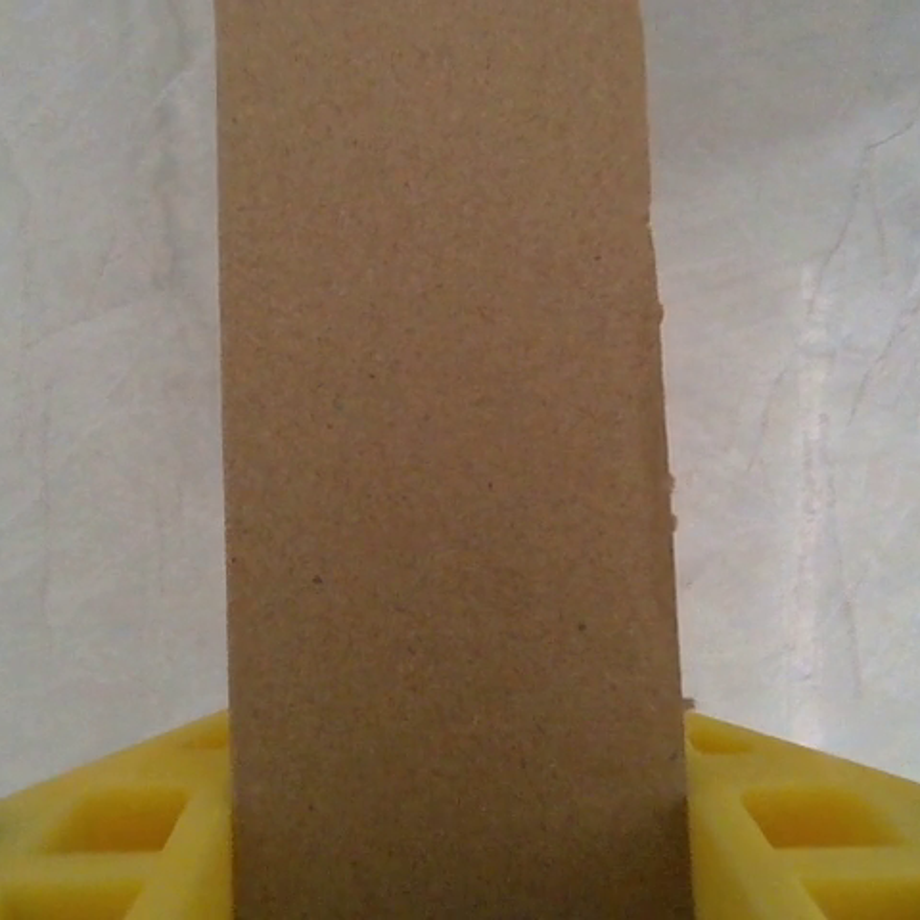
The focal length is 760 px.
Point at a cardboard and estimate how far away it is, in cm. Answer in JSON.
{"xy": [460, 738], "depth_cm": 6.8}
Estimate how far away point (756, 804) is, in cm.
6.7
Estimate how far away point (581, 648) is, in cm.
6.9
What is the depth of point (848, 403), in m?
0.21
